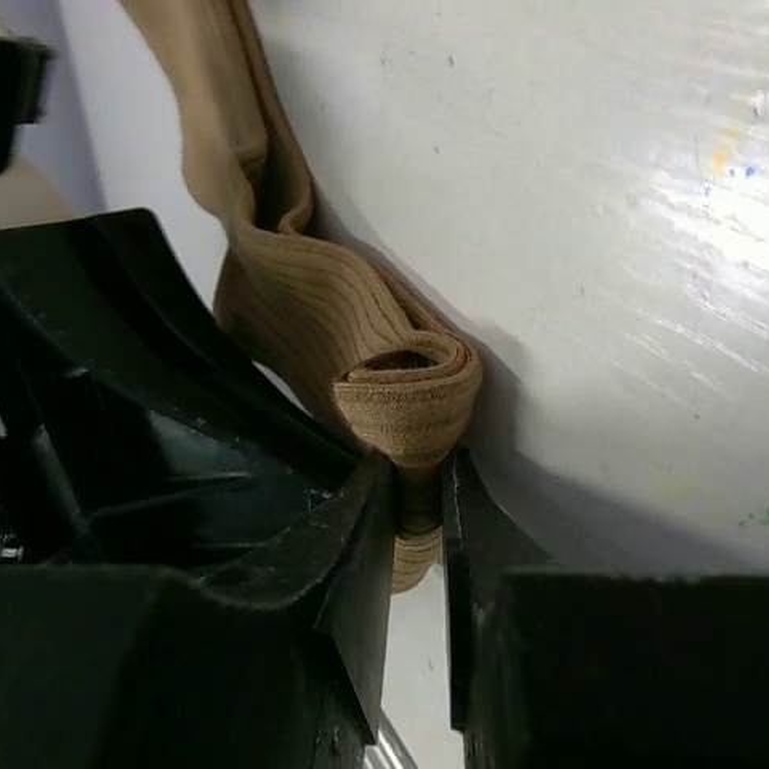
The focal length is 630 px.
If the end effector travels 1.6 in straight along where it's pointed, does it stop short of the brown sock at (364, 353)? nope
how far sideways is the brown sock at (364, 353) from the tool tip About 1.4 cm to the left, I think.
